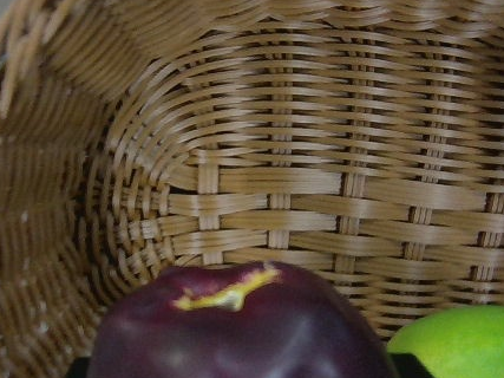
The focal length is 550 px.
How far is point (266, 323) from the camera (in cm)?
12.8
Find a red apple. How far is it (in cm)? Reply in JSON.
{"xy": [241, 362], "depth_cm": 12.0}
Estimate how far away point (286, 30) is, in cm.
22.7
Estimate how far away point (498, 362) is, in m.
0.190
